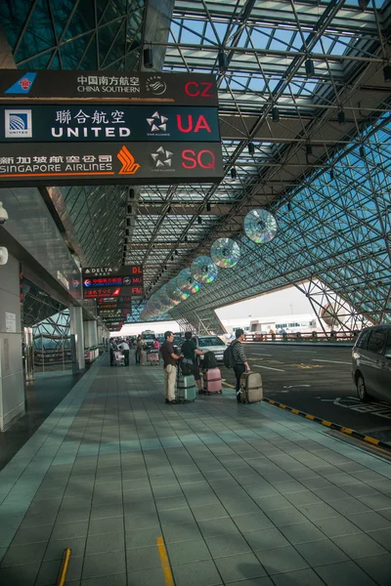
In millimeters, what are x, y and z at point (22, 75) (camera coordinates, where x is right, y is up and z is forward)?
(-2461, 3102, 6027)

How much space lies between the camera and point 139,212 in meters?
35.6

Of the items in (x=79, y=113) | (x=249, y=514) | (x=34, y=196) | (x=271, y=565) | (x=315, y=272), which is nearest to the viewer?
(x=271, y=565)

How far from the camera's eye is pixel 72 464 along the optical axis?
20.8 ft

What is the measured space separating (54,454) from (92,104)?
5.51m

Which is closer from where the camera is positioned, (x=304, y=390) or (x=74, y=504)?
(x=74, y=504)

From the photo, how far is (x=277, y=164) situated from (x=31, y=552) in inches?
1064

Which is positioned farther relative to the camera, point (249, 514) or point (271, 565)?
point (249, 514)

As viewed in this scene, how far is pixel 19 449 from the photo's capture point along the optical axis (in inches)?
290

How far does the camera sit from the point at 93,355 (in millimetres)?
37156

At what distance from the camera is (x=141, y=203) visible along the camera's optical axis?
3528 centimetres

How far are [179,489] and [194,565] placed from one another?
172 centimetres

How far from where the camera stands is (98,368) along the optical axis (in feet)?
89.2

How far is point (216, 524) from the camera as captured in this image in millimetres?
4035

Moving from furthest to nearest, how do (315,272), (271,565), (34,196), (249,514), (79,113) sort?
(315,272) → (34,196) → (79,113) → (249,514) → (271,565)

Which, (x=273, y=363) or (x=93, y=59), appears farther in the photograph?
(x=273, y=363)

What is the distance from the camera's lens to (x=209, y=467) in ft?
19.1

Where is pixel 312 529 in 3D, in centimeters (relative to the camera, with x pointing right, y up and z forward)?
(106, -215, 383)

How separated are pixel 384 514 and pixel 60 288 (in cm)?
1536

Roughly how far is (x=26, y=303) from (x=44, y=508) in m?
13.9

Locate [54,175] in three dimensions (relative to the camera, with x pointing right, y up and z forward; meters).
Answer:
(-1.91, 1.59, 5.72)

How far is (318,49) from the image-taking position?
1898 cm

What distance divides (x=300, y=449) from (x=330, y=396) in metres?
5.23
